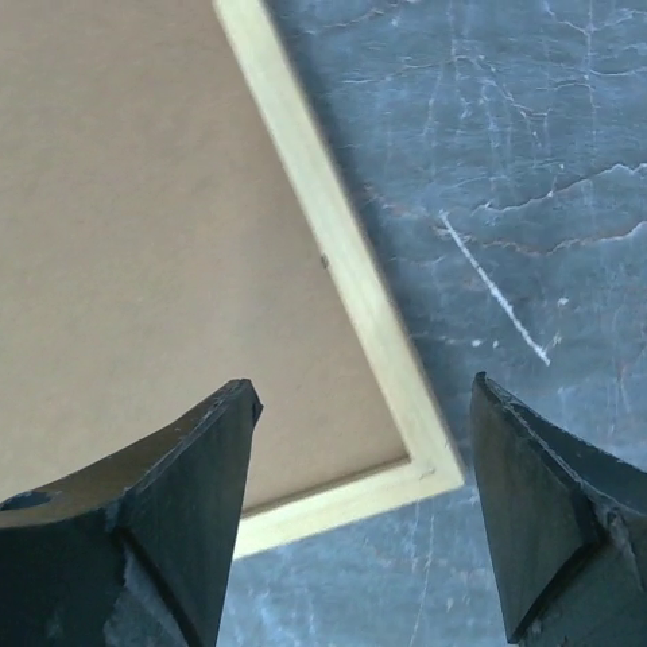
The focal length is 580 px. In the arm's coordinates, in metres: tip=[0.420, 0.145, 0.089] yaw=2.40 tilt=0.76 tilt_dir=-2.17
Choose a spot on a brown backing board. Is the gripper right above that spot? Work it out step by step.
Brown backing board: at (61, 270)
Going straight down, the gripper lands at: (388, 343)
Error right in the picture ≈ -0.133 m
Error up in the picture ≈ 0.027 m
Picture right, in the arm's axes = (cos(yaw), sin(yaw)) = (cos(2.40), sin(2.40)) = (-0.737, 0.675)
Picture up, in the arm's axes = (-sin(yaw), cos(yaw)) = (-0.675, -0.737)
Move = error right × picture right + error up × picture up = -0.133 × (-0.737, 0.675) + 0.027 × (-0.675, -0.737) = (0.080, -0.110) m
Target = tip + move = (0.420, 0.145) + (0.080, -0.110) = (0.500, 0.035) m
Distance to move = √(0.080² + (-0.110)²) = 0.136 m
Lined up (within 0.02 m)? 0.136 ≥ 0.02, so no
